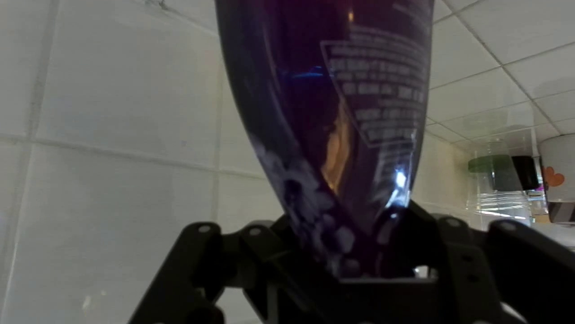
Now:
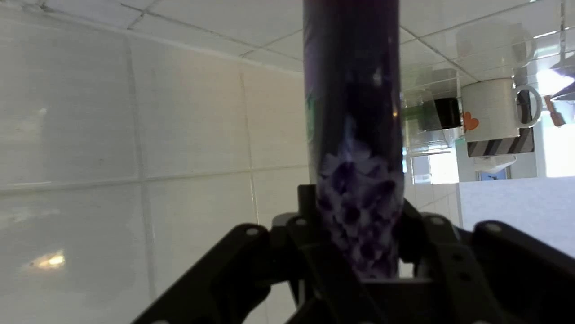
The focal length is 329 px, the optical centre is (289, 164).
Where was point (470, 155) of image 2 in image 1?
[552, 219]
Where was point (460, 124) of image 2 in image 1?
[538, 186]
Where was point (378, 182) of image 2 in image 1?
moved
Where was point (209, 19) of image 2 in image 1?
hidden
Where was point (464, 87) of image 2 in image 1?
[543, 142]
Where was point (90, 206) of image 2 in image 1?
[168, 182]
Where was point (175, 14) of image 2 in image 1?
hidden
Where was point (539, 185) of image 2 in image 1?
out of view
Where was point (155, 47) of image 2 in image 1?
hidden
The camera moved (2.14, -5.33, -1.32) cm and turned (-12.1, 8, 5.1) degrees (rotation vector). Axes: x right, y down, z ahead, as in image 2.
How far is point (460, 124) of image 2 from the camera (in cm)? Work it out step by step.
In image 1: (538, 186)
Lens distortion: small
With the camera's turn undone = (538, 186) rotated by (12.1, -8, -5.1) degrees = (473, 98)
Disparity in y = 98 - 124 = -26 px
Pixels from centre = 98 - 164 = -66 px
Depth = (focal length · move down - pixels from centre · move ahead) / disparity = (329 · (-5.33) - (-66) · (-1.32)) / (-26) = (-1753.57 - 87.12) / (-26) = -1840.69 / (-26) = 70.8 cm
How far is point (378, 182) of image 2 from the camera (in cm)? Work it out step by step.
In image 1: it moved, so can't triangulate
Depth by eye ≈ 12.6 cm
